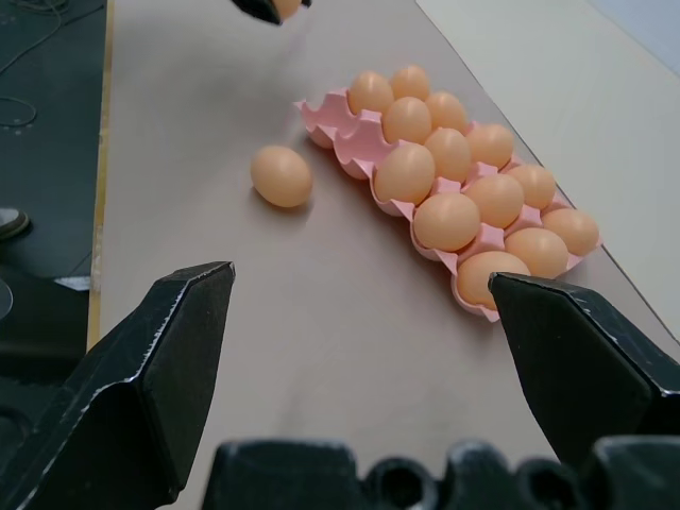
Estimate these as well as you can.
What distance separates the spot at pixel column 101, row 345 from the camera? The camera depth at the spot at pixel column 101, row 345 is 61 mm.
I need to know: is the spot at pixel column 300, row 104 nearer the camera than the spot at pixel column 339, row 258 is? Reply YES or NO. NO.
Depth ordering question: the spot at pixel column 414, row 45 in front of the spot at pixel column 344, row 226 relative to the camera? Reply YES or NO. NO.
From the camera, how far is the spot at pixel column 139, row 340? The spot at pixel column 139, row 340 sits 62 mm from the camera.
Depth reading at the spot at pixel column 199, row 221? From the lens, the spot at pixel column 199, row 221 is about 283 mm away.
